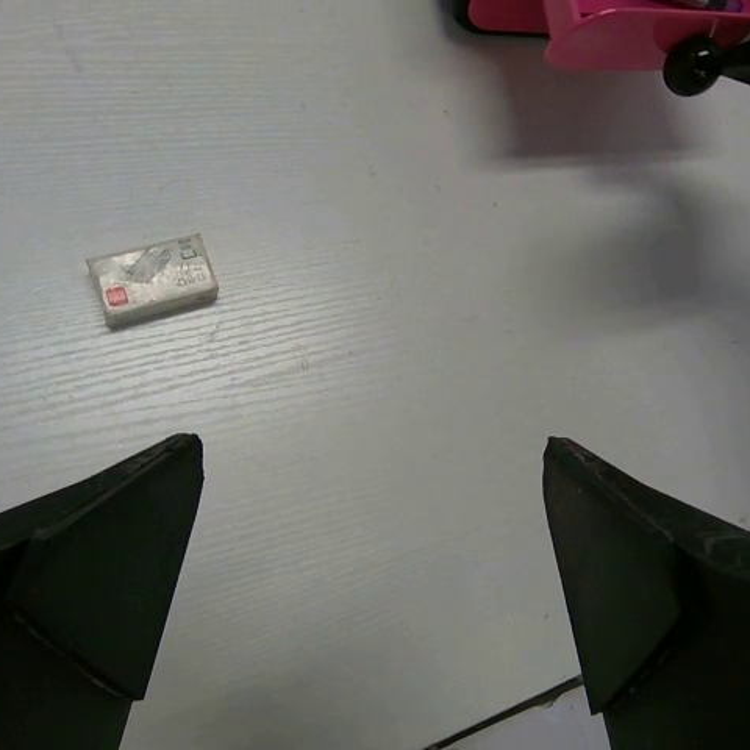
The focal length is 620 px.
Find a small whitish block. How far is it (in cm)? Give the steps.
Position in the image: (158, 280)
Edge pixels: (99, 293), (210, 266)
Apparent size = sqrt((210 - 99)**2 + (293 - 266)**2) = 114 px
Real size ~ 5.2 cm
Depth = focal length * real size / apparent size = 620 * 5.2 / 114 = 28.3 cm
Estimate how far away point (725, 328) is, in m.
0.424
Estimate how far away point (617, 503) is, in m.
0.099
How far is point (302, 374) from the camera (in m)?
0.321
